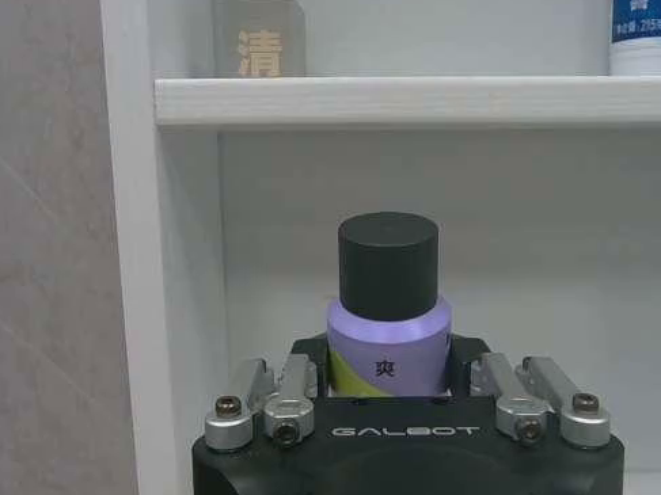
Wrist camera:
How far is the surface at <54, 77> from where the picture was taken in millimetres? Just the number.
311
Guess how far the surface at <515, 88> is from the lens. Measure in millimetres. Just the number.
195
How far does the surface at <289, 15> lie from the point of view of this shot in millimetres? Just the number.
229
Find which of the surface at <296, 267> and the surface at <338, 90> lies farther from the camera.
surface at <296, 267>
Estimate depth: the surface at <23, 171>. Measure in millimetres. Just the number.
321
